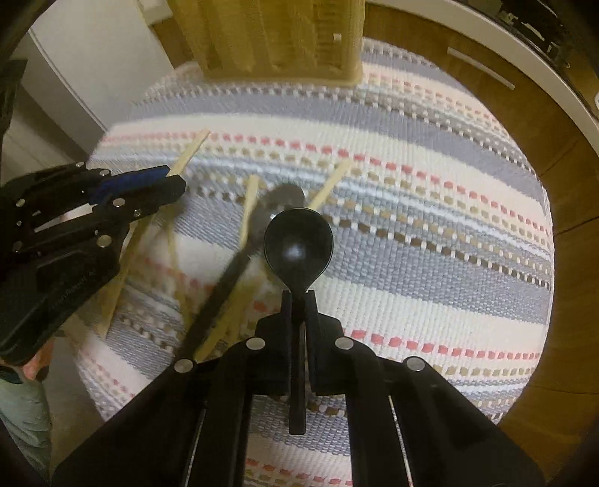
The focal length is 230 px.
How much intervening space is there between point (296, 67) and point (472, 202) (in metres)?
0.208

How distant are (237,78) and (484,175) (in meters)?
0.279

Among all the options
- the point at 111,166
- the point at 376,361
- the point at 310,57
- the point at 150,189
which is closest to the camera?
the point at 376,361

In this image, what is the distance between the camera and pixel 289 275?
127 mm

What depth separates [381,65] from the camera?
0.203 m

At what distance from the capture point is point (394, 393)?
0.200 feet

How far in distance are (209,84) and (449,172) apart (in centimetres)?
28.1

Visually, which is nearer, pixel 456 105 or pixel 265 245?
pixel 265 245

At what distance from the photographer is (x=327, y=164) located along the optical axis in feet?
0.561

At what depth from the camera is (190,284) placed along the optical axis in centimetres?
15.6

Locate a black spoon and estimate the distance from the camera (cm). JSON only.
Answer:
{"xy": [298, 247], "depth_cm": 12.9}

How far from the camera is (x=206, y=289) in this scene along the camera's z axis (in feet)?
0.505

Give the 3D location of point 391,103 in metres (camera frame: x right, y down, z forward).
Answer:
(0.091, -0.139, 0.184)

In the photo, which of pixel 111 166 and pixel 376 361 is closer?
pixel 376 361

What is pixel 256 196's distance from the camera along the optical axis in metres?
0.169

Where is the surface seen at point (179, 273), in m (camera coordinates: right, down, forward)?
(-0.091, 0.023, 0.159)

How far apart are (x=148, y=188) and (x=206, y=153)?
0.092m

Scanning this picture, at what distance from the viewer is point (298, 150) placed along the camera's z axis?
177 millimetres
